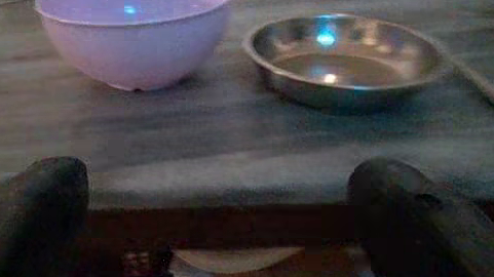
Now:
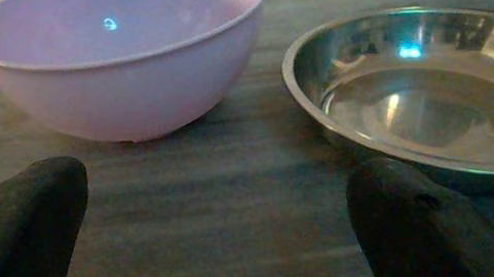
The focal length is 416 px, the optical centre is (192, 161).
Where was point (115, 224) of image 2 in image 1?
[139, 130]
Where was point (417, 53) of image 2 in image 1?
[328, 42]
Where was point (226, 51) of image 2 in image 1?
[210, 26]
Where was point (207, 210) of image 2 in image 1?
[198, 123]
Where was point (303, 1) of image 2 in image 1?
[254, 12]
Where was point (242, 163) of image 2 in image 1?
[218, 100]
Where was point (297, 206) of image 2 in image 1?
[253, 120]
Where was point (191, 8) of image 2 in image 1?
[180, 6]
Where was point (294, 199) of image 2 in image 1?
[251, 117]
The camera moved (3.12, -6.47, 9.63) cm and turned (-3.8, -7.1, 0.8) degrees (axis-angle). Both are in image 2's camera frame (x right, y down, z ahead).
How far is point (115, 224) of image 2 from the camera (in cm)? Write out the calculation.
Same point in image 1: (139, 130)
Lens distortion: small
Without the rotation = (139, 130) rotated by (3.8, 7.1, -0.8) degrees = (190, 103)
Disparity in y = 103 - 224 = -121 px
Pixels from centre = 103 - 161 = -58 px
Depth = (focal length × move down - pixels from centre × move ahead) / disparity = (416 × (-6.47) - (-58) × 9.63) / (-121) = (-2691.52 - (-558.54)) / (-121) = -2132.98 / (-121) = 17.6 cm
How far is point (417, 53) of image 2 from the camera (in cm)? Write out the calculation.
Same point in image 1: (328, 42)
Lens distortion: small
Without the rotation = (328, 42) rotated by (3.8, 7.1, -0.8) degrees = (390, 2)
Disparity in y = 2 - 53 = -51 px
Pixels from centre = 2 - 161 = -159 px
Depth = (focal length × move down - pixels from centre × move ahead) / disparity = (416 × (-6.47) - (-159) × 9.63) / (-51) = (-2691.52 - (-1531.17)) / (-51) = -1160.35 / (-51) = 22.8 cm
